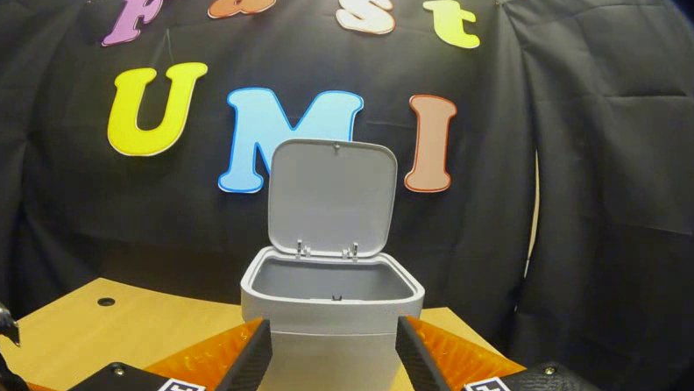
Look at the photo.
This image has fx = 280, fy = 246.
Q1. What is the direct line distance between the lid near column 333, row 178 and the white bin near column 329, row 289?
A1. 21.1 centimetres.

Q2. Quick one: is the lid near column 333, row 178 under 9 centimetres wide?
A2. No.

